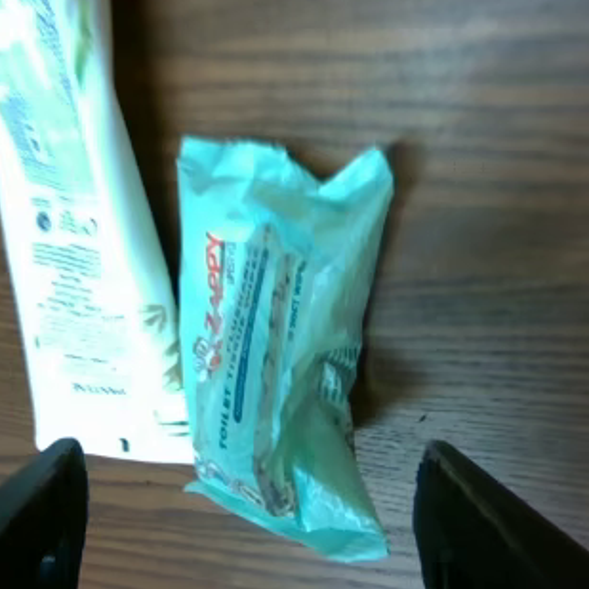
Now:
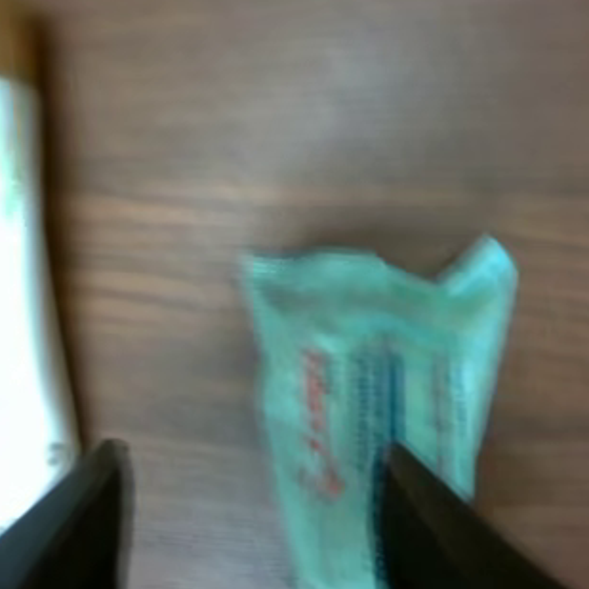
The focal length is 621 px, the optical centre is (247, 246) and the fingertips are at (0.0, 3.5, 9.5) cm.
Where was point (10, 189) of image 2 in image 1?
[79, 45]
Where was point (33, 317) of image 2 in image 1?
[115, 179]
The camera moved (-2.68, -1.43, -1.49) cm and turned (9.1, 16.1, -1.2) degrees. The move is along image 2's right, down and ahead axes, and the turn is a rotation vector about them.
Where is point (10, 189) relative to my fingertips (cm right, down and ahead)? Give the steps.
In image 1: (79, 45)
Lens distortion: small
With the camera's turn undone = (79, 45) rotated by (-9.1, -16.1, 1.2) degrees = (-114, 127)
Shift in x = -114 - 10 = -124 px
Pixels from centre = -114 - 247 = -361 px
Depth = (focal length × move right - pixels from centre × move ahead) / shift = (621 × (-2.68) - (-361) × (-1.49)) / (-124) = (-1664.28 - 537.89) / (-124) = -2202.17 / (-124) = 17.8 cm
Right of the camera = (x - centre x) × depth / focal length = (10 - 247) × 17.8 / 621 = -6.8 cm
Down from the camera = (y - centre y) × depth / focal length = (189 - 246) × 17.8 / 621 = -1.6 cm
Offset = (right, down, depth) - fingertips = (-6.8, -1.6, 17.8) - (0.0, 3.5, 9.5) = (-6.8, -5.1, 8.3) cm
If I closed now, would that point be between the fingertips? no
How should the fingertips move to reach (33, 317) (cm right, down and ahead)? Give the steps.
In image 1: (115, 179)
Lens distortion: small
With the camera's turn undone = (115, 179) rotated by (-9.1, -16.1, 1.2) degrees = (-83, 272)
Shift in x = -83 - 33 = -116 px
Pixels from centre = -83 - 247 = -330 px
Depth = (focal length × move right - pixels from centre × move ahead) / shift = (621 × (-2.68) - (-330) × (-1.49)) / (-116) = (-1664.28 - 491.7) / (-116) = -2155.98 / (-116) = 18.6 cm
Right of the camera = (x - centre x) × depth / focal length = (33 - 247) × 18.6 / 621 = -6.4 cm
Down from the camera = (y - centre y) × depth / focal length = (317 - 246) × 18.6 / 621 = 2.1 cm
Offset = (right, down, depth) - fingertips = (-6.4, 2.1, 18.6) - (0.0, 3.5, 9.5) = (-6.4, -1.4, 9.1) cm
If I closed now, would that point be between the fingertips? no
